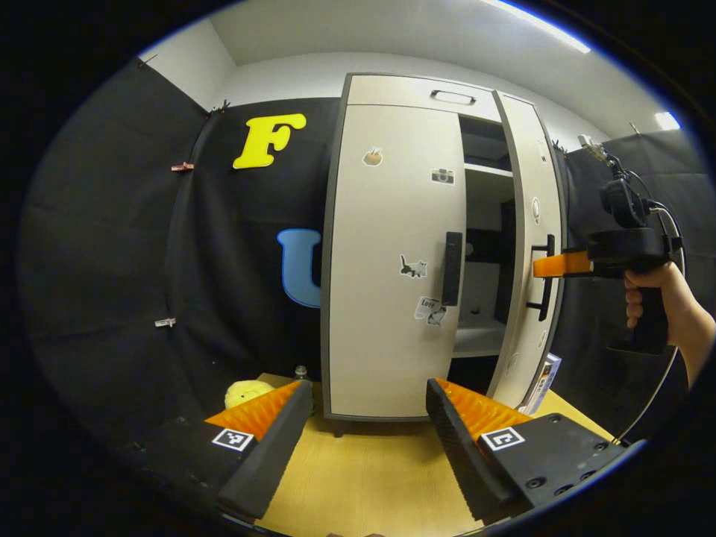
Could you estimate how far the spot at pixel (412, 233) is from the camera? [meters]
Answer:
Around 0.429 meters.
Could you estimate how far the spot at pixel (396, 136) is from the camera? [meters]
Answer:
Around 0.422 meters.
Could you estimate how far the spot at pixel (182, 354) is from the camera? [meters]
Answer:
Around 0.775 meters.
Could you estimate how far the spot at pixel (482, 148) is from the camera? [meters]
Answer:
Around 0.581 meters.
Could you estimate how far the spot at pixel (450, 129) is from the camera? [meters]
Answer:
Around 0.412 meters.
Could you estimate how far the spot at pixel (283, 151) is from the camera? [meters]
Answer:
Around 0.813 meters.
